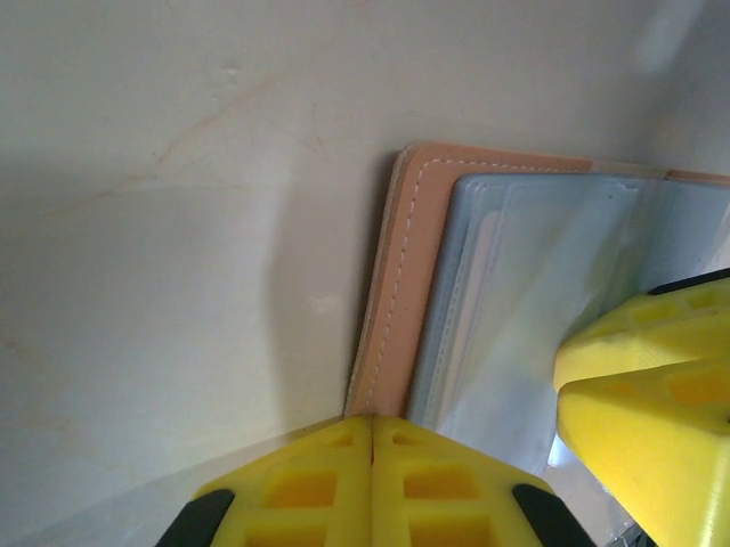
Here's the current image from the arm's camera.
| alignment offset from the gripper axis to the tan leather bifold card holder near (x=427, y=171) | Right by 9mm and up by 55mm |
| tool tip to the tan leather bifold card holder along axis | 6mm |
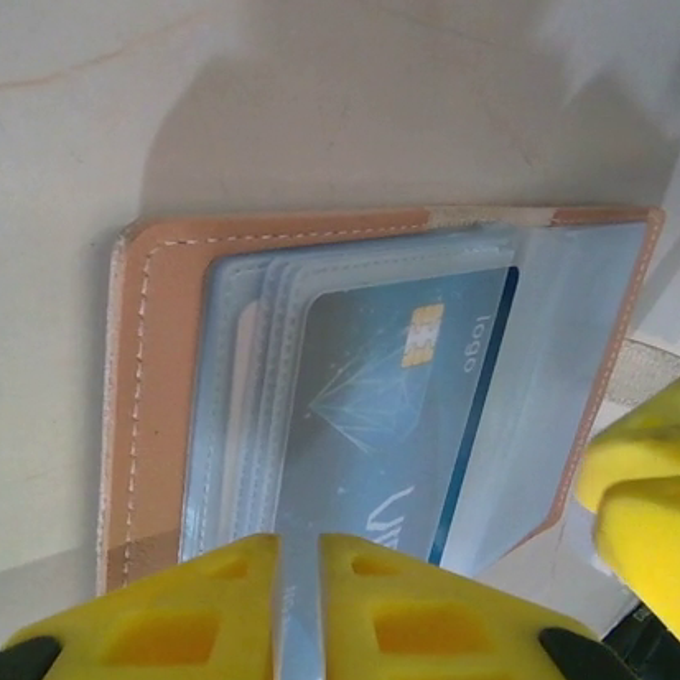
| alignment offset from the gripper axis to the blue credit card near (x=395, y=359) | Right by 18mm and up by 15mm |
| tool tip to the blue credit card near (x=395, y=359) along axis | 35mm |
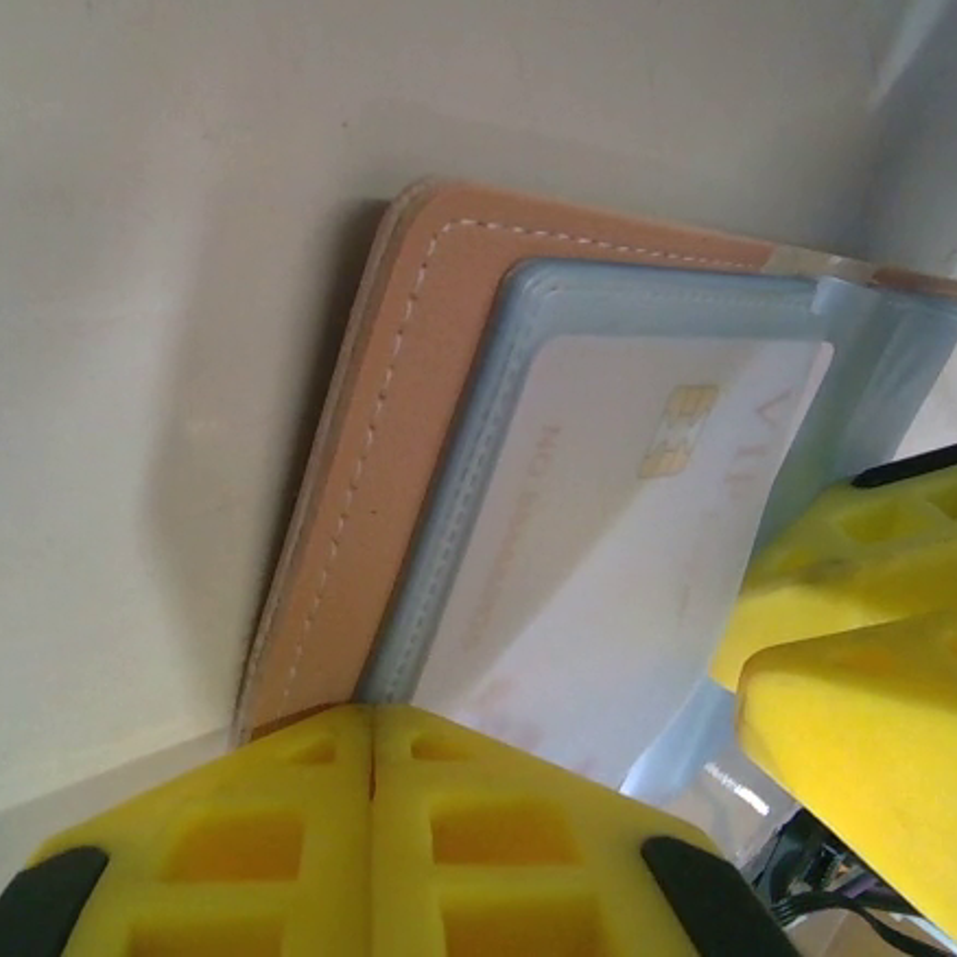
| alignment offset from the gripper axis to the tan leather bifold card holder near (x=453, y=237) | Right by 6mm and up by 56mm |
